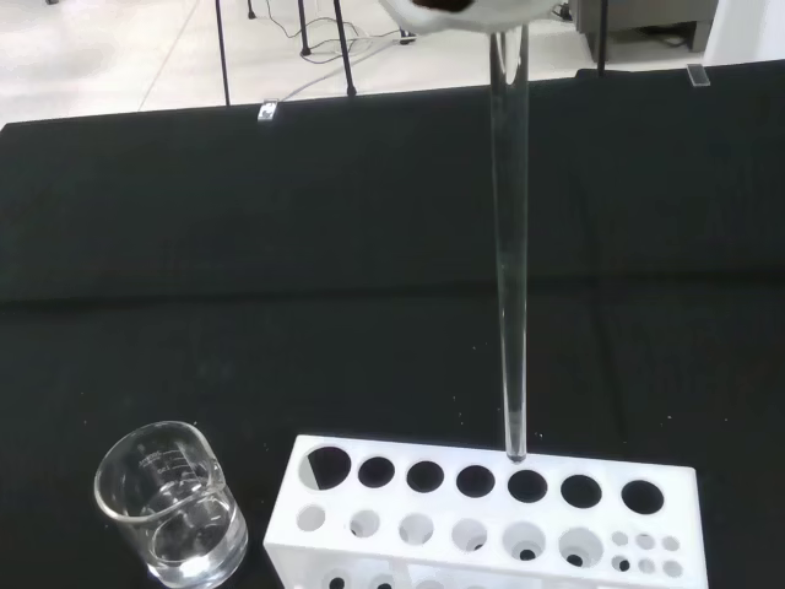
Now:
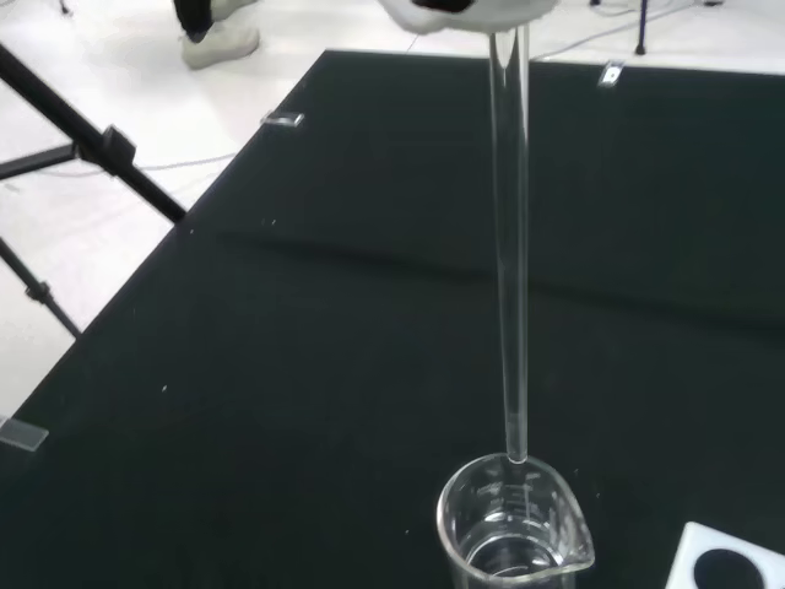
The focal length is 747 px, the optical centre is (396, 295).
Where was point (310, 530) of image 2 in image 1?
[14, 550]
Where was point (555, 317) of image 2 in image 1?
[228, 318]
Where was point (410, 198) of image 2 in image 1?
[93, 243]
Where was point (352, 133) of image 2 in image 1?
[33, 195]
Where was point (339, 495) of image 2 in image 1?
[39, 513]
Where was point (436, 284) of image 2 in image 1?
[121, 313]
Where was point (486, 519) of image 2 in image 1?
[161, 491]
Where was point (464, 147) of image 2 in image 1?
[141, 191]
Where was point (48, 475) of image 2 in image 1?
out of view
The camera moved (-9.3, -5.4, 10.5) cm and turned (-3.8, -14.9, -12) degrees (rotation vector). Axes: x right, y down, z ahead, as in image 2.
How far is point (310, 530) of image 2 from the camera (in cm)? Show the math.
Match in image 1: (14, 550)
Lens distortion: small
With the camera's turn undone = (14, 550) rotated by (3.8, 14.9, 12) degrees = (204, 419)
Shift in y = 419 - 530 = -111 px
Pixels from centre = 419 - 295 = 124 px
Depth = (focal length * move down - pixels from centre * move ahead) / shift = (747 * (-5.4) - 124 * 10.5) / (-111) = (-4033.8 - 1302) / (-111) = -5335.8 / (-111) = 48.1 cm
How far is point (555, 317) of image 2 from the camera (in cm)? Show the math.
Match in image 1: (228, 318)
Lens distortion: small
With the camera's turn undone = (228, 318) rotated by (3.8, 14.9, 12) degrees = (428, 254)
Shift in x = 428 - 555 = -127 px
Pixels from centre = 428 - 396 = 32 px
Depth = (focal length * move right - pixels from centre * move ahead) / shift = (747 * (-9.3) - 32 * 10.5) / (-127) = (-6947.1 - 336) / (-127) = -7283.1 / (-127) = 57.3 cm
